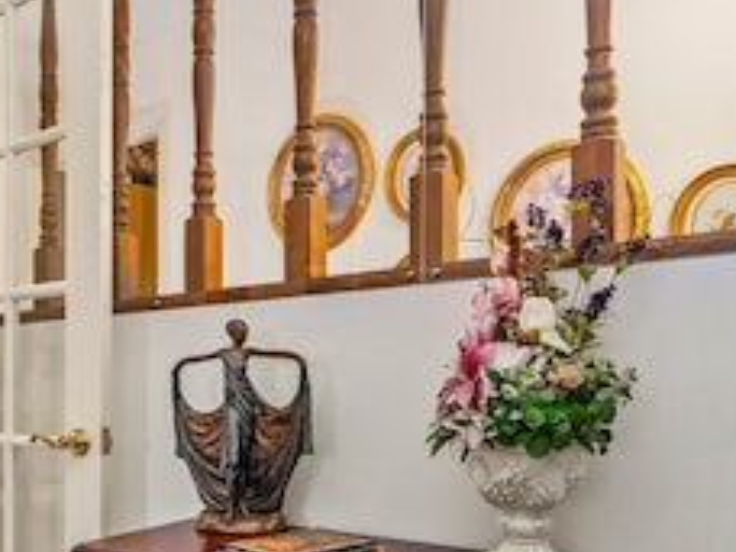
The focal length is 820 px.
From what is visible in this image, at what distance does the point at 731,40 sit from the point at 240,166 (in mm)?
1584

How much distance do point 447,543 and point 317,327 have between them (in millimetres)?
462

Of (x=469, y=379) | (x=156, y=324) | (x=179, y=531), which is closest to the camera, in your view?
(x=469, y=379)

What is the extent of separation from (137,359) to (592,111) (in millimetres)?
1023

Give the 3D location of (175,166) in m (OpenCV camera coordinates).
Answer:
(-0.82, -0.47, 3.54)

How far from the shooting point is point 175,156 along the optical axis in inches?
139

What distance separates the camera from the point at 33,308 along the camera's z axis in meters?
1.88

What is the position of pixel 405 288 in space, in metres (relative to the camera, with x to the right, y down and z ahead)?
(0.05, 0.03, 1.58)

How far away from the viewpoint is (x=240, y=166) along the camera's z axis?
342 cm

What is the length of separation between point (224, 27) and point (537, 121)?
1292 mm

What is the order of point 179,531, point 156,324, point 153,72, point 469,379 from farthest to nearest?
point 153,72 > point 156,324 > point 179,531 > point 469,379

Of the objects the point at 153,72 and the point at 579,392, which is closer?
the point at 579,392

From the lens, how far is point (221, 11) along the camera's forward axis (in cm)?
346

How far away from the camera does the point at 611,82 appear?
1450 mm

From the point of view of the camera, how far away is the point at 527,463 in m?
1.23

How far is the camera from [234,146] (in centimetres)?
343

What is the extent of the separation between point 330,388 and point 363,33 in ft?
6.50

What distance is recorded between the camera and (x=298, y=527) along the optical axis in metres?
1.58

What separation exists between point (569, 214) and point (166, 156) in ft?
8.17

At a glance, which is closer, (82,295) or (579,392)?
(579,392)

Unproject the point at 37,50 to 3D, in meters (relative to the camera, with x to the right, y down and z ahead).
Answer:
(-0.82, -0.57, 2.00)

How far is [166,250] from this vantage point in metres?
3.69

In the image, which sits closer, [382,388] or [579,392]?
[579,392]
